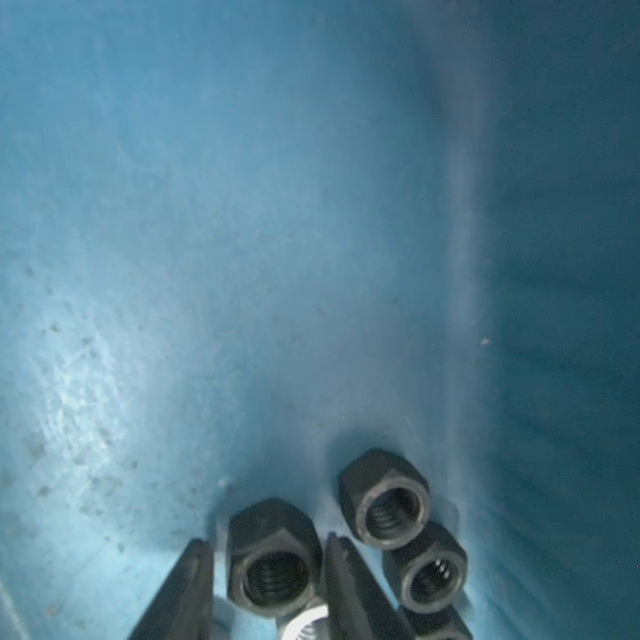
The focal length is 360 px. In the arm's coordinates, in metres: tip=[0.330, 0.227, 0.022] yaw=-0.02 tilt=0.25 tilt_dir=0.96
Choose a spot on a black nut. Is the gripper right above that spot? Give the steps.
Black nut: pixel (272, 560)
Spot straight below the gripper: (273, 546)
Gap right in the image ≈ 0.000 m
Gap up in the image ≈ -0.005 m
Image right, in the arm's axes = (cos(yaw), sin(yaw)) = (cos(-0.02), sin(-0.02)) = (1.000, -0.020)
Image up, in the arm's axes = (-sin(yaw), cos(yaw)) = (0.020, 1.000)
Move = gap right × image right + gap up × image up = 0.000 × (1.000, -0.020) + (-0.005) × (0.020, 1.000) = (0.000, -0.005) m
Goal = tip + move = (0.330, 0.227) + (0.000, -0.005) = (0.330, 0.222) m
Length of the move = √(0.000² + (-0.005)²) = 0.005 m
Lined up (within 0.02 m)? 0.005 < 0.02, so yes
